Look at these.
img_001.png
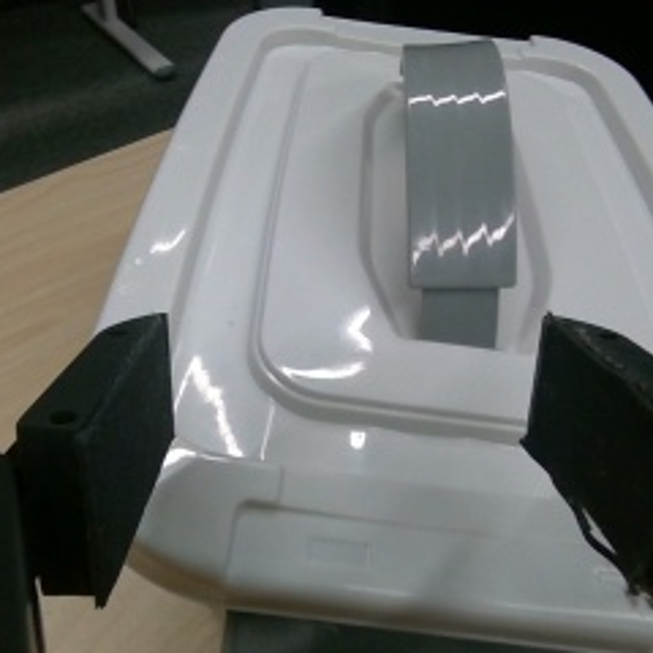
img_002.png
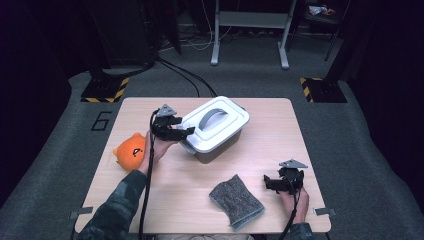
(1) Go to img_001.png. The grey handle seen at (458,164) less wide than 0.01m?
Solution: no
